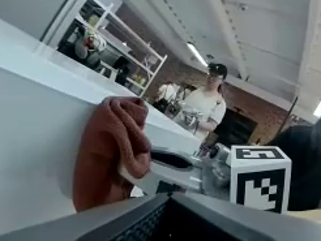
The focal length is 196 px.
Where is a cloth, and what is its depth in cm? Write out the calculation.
Location: (106, 157)
Opposite edges: (77, 153), (150, 153)
Size in pixels = 150 - 77 = 73 px
Actual size ≈ 7.9 cm
Distance = focal length × actual size / size in pixels = 196 × 7.9 / 73 = 21.2 cm
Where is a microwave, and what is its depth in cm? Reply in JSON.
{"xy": [2, 151], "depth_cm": 13.4}
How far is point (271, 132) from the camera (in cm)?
371.0
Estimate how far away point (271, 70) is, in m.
3.934
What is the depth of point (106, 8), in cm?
318.0
